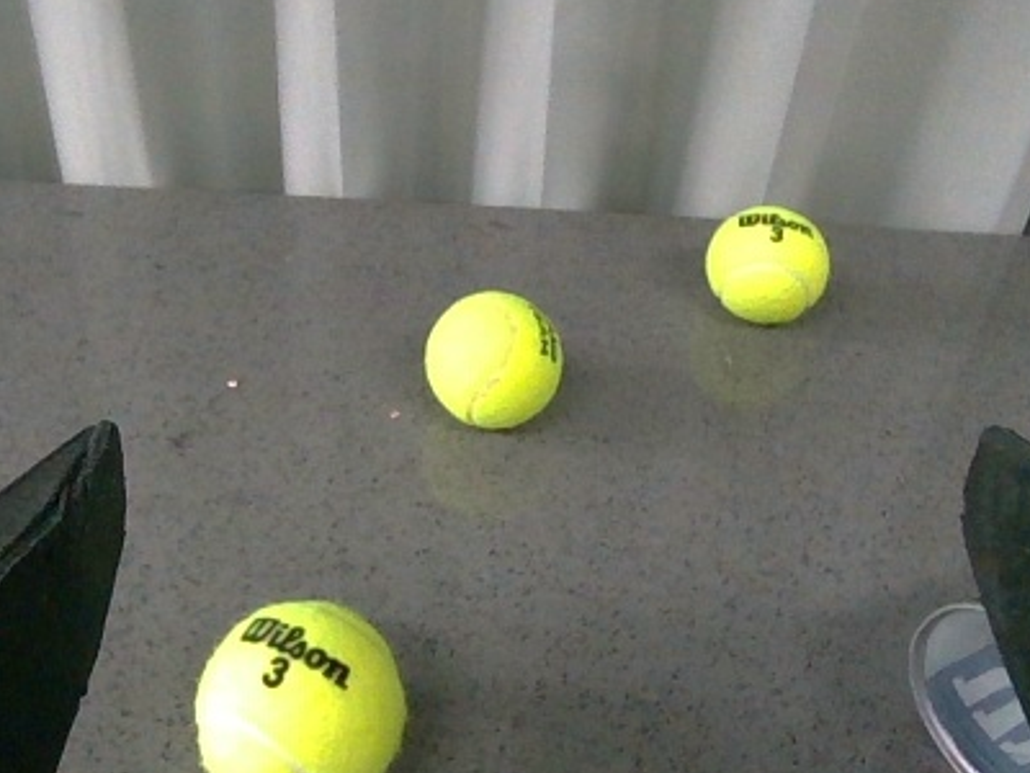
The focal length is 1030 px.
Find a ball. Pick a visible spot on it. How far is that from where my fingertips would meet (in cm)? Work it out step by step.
Where the fingertips would meet: pixel (532, 468), depth: about 10.2 cm
Ball: pixel (302, 712), depth: about 30.8 cm
Forward = object depth - fingertip depth = 30.8 - 10.2 = 20.6 cm
Right of the fingertips: about -5.1 cm
Down from the fingertips: about 11.7 cm
Straight-line distance = sqrt(forward^2 + right^2 + down^2) = sqrt(20.6^2 + (-5.1)^2 + 11.7^2) = 24.2 cm
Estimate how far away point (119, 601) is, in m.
0.41
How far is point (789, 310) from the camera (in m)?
0.58
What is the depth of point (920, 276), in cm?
66.5
